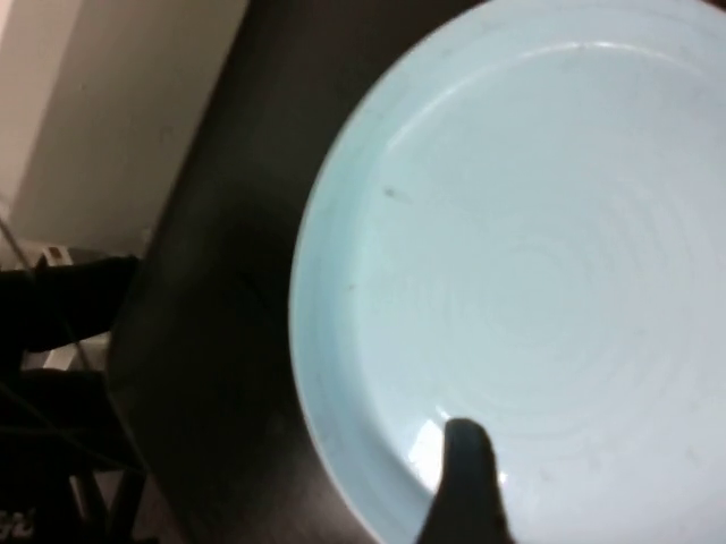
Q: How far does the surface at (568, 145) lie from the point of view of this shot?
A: Around 8.8 in.
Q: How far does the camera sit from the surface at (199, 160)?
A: 14.6 in from the camera.
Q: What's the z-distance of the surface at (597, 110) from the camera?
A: It's 8.6 in away.
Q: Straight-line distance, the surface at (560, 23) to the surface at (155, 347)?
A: They're about 10.7 in apart.
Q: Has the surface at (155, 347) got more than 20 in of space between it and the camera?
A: no
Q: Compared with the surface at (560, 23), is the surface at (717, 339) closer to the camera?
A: yes
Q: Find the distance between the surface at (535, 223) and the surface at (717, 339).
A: About 2.6 in, straight-line.
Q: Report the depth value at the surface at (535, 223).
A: About 9.0 in.
